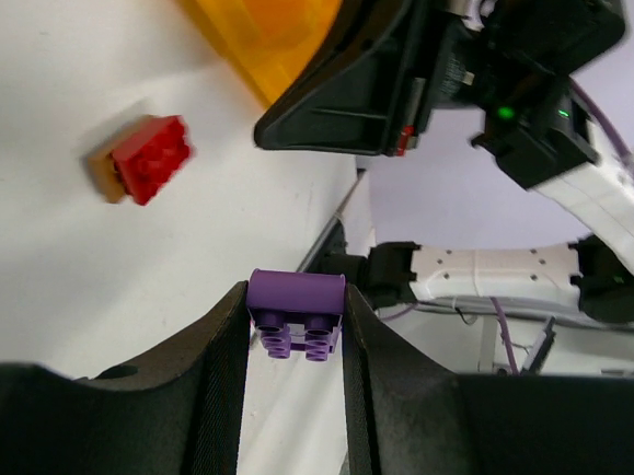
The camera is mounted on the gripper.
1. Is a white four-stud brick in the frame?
no
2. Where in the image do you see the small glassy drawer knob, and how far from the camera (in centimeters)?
not in frame
3. purple brick visible?
yes
4. Camera-to-spot at column 393, row 302 range?
58.4 centimeters
